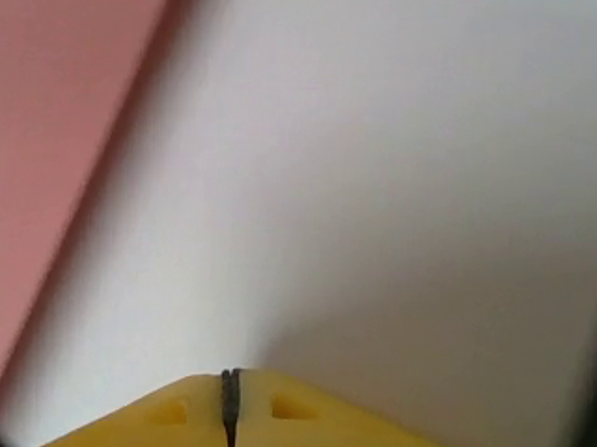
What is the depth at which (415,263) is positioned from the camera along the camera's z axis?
0.09 metres

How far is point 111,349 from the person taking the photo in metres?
0.11

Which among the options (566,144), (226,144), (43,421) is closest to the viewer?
(566,144)

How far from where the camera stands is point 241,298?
10.0 centimetres

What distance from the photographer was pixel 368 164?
90mm

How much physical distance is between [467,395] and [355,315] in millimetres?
15

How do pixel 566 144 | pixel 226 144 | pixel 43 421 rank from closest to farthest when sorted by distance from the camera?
pixel 566 144
pixel 226 144
pixel 43 421

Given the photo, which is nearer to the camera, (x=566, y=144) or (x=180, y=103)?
(x=566, y=144)

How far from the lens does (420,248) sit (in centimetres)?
8.7

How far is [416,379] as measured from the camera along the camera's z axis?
8.8 centimetres

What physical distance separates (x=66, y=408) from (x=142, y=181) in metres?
0.04

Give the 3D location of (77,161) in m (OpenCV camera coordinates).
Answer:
(-0.032, -0.009, 0.103)

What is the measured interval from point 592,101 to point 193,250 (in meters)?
0.06

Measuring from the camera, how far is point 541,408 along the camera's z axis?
0.266 feet

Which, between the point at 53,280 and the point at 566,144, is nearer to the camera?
the point at 566,144

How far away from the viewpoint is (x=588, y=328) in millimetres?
78

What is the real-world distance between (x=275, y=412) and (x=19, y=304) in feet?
0.16

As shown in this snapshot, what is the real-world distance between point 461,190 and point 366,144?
1.3cm

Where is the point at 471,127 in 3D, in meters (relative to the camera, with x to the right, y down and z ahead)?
(0.019, -0.011, 0.083)

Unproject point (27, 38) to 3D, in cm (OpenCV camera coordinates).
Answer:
(-3.5, -2.4, 9.1)

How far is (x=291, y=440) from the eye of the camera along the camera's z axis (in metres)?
0.07

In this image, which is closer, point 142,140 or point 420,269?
point 420,269

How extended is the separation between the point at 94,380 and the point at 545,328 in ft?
0.22
